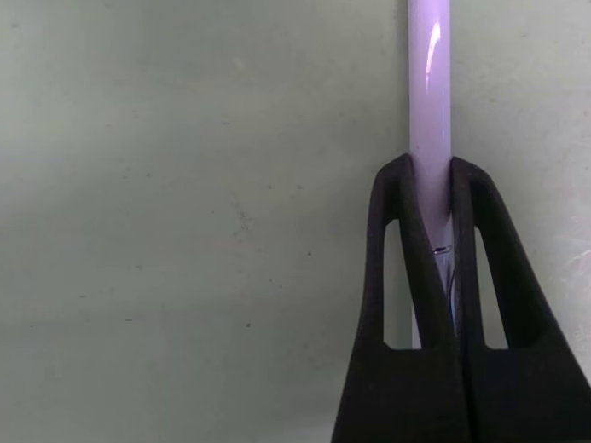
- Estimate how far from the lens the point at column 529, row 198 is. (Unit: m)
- 0.121 meters.
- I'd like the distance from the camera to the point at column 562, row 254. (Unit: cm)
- 12.2 centimeters.
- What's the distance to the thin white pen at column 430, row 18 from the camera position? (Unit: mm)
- 115 millimeters.
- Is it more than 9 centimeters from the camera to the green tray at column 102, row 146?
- Yes.
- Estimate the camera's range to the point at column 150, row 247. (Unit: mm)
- 139 millimeters.
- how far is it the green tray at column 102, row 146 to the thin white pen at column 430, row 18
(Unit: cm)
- 8.1 centimeters.
